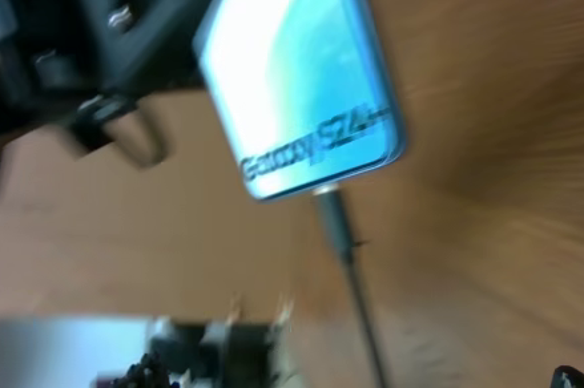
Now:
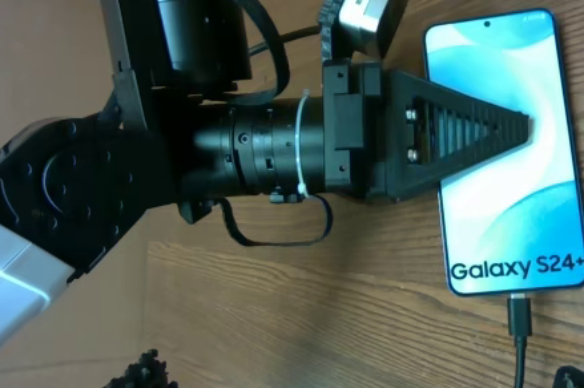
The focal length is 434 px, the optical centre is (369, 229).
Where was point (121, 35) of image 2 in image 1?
moved
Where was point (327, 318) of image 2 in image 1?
[502, 259]
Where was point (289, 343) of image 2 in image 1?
[451, 276]
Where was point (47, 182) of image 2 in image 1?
moved
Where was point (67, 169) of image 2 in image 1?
moved
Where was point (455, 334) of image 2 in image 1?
out of view
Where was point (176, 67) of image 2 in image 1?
moved
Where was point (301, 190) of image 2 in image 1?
moved
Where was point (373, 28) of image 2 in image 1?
out of view
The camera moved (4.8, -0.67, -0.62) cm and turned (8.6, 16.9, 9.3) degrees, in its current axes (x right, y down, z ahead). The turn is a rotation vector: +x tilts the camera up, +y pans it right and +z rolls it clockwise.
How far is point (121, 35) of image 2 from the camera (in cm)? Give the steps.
Same point in image 1: it moved, so can't triangulate
Estimated depth ≈ 19.8 cm
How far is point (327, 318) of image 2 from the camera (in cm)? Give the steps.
Same point in image 1: (502, 259)
Lens distortion: small
With the camera's turn undone = (502, 259) rotated by (-8.6, -16.9, -9.3) degrees = (380, 312)
Shift in x = 380 − 327 = 53 px
Pixels from centre = 380 − 369 = 11 px
Depth = (focal length × move right − pixels from centre × move ahead) / shift = (434 × 4.8 − 11 × (-0.62)) / 53 = (2083.2 − (-6.82)) / 53 = 2090.02 / 53 = 39.4 cm
